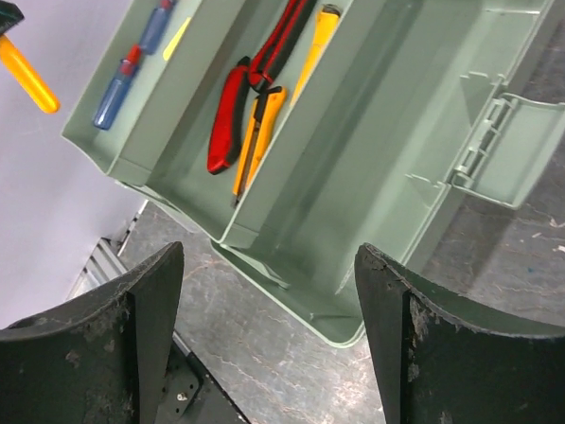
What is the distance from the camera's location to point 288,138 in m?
0.355

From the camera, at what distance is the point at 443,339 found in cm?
7.6

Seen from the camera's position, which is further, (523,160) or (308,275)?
(308,275)

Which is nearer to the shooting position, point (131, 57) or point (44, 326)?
point (44, 326)

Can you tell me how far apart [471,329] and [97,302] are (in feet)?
0.268

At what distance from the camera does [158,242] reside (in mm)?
663

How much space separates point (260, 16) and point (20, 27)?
37.2 cm

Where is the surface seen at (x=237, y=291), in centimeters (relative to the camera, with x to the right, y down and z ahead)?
(-6.5, 11.4, 53.1)

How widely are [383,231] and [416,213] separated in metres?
0.042

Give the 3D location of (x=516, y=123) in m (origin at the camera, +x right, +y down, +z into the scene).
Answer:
(0.192, -0.073, 0.305)

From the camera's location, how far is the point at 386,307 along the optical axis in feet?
0.365

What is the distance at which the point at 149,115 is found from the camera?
0.373 m

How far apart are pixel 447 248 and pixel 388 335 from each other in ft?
1.045

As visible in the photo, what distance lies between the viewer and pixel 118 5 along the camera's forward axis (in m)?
0.605

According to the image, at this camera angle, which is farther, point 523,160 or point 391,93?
point 391,93

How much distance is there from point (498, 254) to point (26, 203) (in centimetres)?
72.5

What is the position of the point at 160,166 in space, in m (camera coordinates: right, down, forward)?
(-0.147, -0.055, 0.442)

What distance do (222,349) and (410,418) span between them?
45.8 cm

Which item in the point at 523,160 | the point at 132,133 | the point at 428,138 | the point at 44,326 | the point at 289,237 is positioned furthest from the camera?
the point at 289,237

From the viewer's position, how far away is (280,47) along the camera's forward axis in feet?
1.358

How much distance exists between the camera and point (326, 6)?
0.398 m

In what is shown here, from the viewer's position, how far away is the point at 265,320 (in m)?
0.491

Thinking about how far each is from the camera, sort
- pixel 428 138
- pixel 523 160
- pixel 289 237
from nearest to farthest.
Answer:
pixel 523 160
pixel 428 138
pixel 289 237
